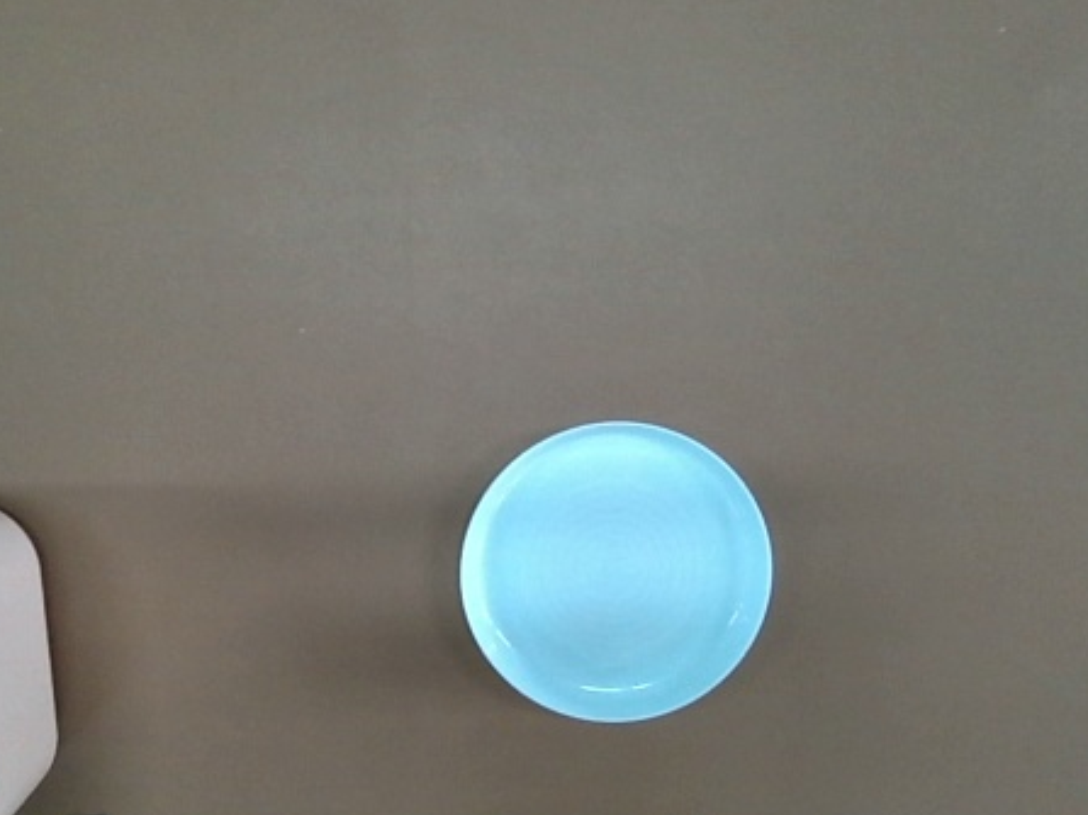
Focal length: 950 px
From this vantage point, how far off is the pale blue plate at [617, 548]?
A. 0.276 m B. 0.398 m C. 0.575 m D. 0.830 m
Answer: C.
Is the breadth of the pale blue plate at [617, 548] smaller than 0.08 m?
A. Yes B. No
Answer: B.
